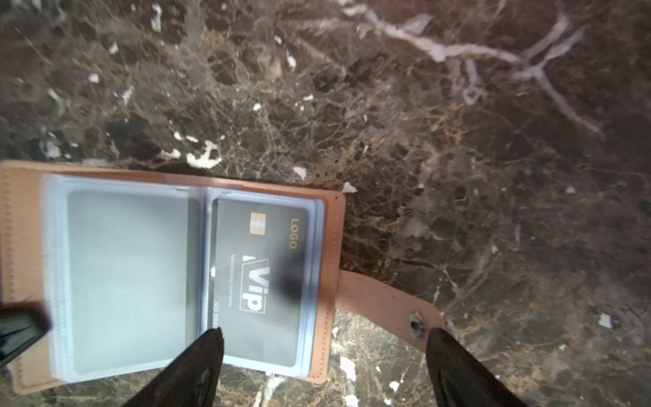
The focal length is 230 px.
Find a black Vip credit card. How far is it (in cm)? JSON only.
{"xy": [258, 233], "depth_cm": 12.6}
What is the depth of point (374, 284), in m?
0.121
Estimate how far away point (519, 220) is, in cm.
11.9
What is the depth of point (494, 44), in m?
0.112
